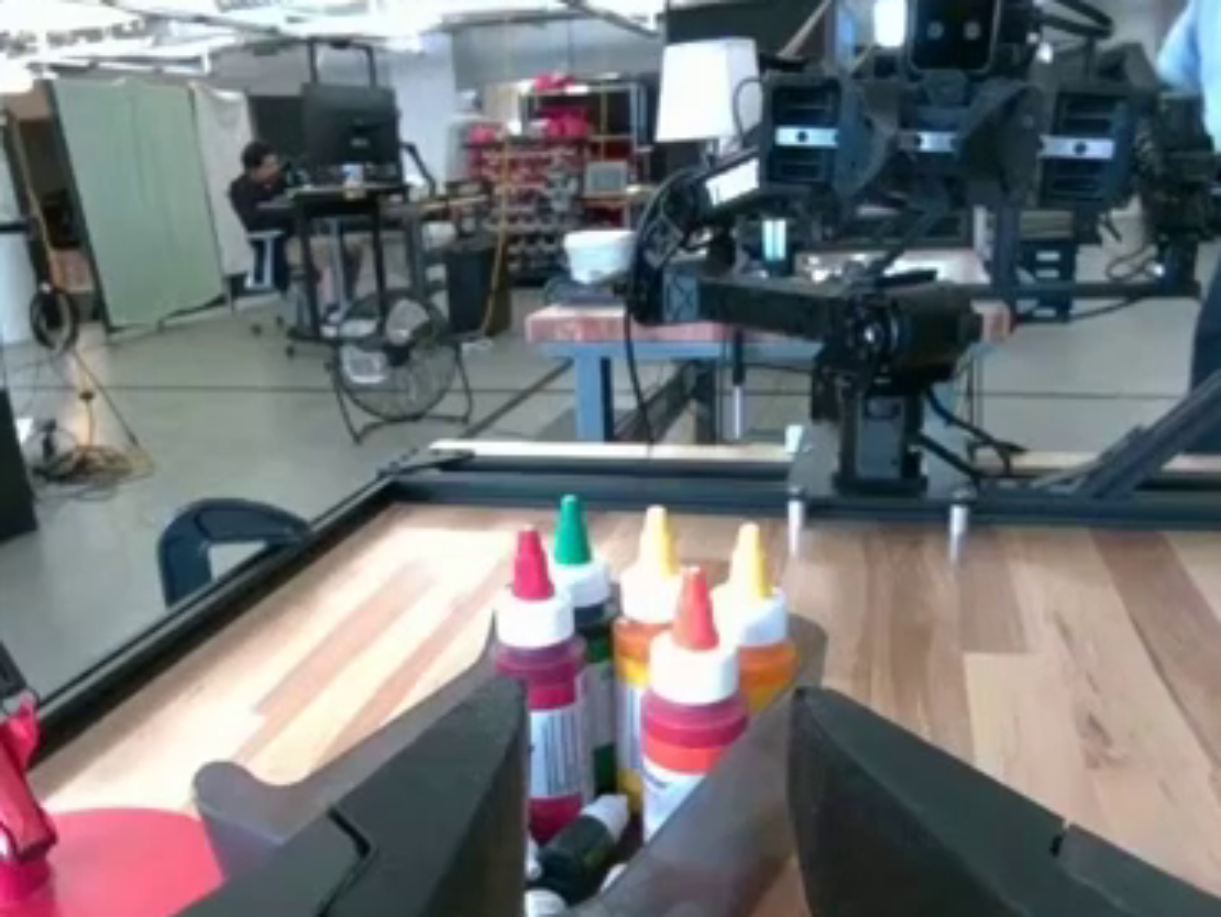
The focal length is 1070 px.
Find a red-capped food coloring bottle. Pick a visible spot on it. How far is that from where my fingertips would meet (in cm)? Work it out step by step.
Where the fingertips would meet: at (680, 740), depth ~ 11.0 cm
Red-capped food coloring bottle: at (694, 710), depth ~ 33.8 cm
Ahead = object depth - fingertip depth = 33.8 - 11.0 = 22.8 cm
Right of the fingertips ~ 2.6 cm
Down from the fingertips ~ 3.0 cm
Straight-line distance = sqrt(ahead**2 + right**2 + down**2) = sqrt(22.8**2 + 2.6**2 + 3.0**2) = 23.1 cm
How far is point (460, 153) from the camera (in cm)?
445.4
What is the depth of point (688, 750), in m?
0.343
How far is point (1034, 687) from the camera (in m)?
0.495
